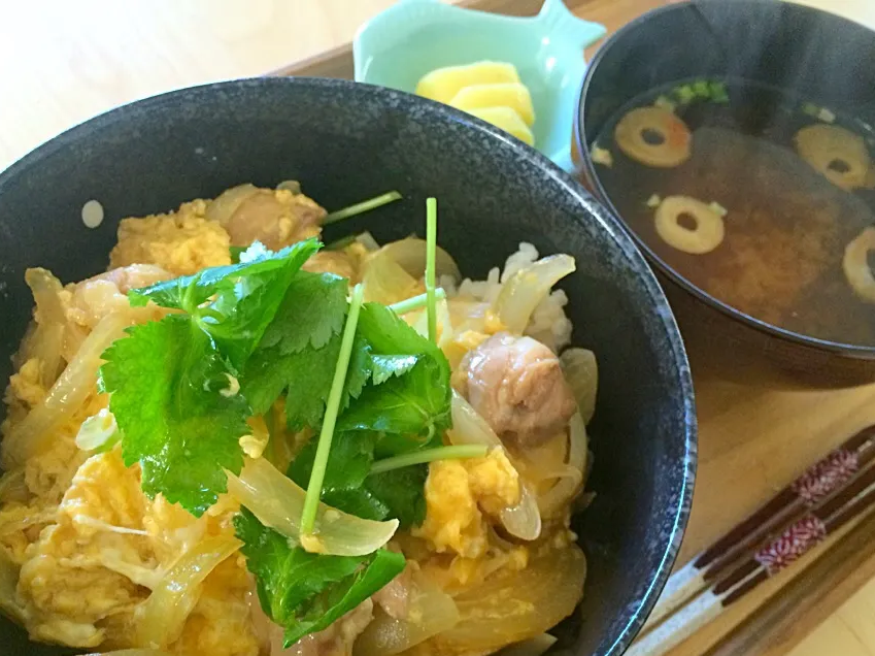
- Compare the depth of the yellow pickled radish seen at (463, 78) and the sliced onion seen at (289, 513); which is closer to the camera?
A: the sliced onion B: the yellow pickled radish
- A
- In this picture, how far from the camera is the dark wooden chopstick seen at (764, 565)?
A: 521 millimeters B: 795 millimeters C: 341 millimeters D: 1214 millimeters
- C
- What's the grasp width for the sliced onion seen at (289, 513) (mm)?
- 11 millimeters
